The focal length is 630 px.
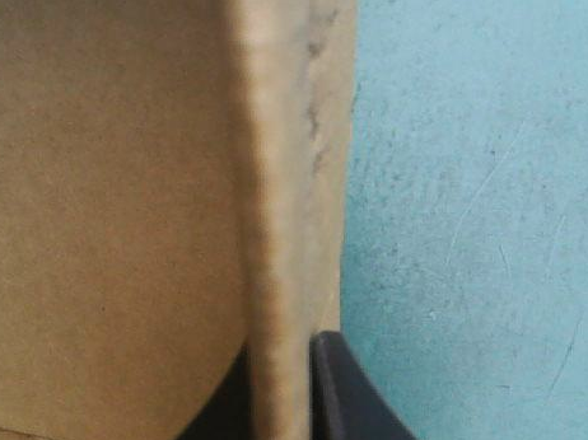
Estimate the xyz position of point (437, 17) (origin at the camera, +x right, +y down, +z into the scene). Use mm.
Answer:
(81, -115, 356)

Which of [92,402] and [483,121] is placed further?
[483,121]

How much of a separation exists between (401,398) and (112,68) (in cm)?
22.8

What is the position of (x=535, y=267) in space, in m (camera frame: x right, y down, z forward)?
(0.124, 0.024, 0.326)

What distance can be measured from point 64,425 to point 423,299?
0.193 meters

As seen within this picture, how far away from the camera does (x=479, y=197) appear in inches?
13.19

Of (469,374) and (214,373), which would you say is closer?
(214,373)

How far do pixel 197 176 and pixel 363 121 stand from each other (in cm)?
20.1

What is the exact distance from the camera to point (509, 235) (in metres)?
0.330

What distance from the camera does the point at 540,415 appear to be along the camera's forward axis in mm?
312

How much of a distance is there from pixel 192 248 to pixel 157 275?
0.014 meters

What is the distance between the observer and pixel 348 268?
1.092 ft

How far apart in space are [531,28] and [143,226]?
0.271m

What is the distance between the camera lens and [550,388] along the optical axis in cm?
31.4

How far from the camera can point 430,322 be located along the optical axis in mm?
325

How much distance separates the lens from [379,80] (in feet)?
1.155

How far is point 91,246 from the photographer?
0.571 feet

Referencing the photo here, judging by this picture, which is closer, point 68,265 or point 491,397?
point 68,265

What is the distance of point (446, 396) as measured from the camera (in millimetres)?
317

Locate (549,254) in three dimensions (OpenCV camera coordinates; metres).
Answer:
(0.131, 0.018, 0.326)

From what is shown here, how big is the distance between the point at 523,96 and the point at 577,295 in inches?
4.30
